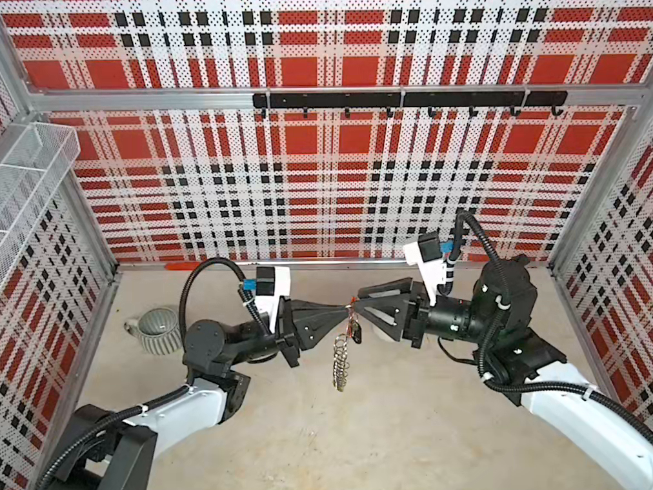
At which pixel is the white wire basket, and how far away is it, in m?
(47, 152), 0.912 m
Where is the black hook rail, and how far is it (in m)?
(346, 102), 0.910 m
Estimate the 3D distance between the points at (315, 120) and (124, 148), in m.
0.421
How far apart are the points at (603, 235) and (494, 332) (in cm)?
71.0
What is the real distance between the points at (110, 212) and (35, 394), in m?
0.461
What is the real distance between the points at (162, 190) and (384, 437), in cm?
75.5
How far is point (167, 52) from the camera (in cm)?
87.5
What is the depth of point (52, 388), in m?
1.030
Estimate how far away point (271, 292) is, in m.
0.631
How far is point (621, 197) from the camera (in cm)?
103.3
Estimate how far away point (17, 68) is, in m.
0.871
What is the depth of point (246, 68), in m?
0.901
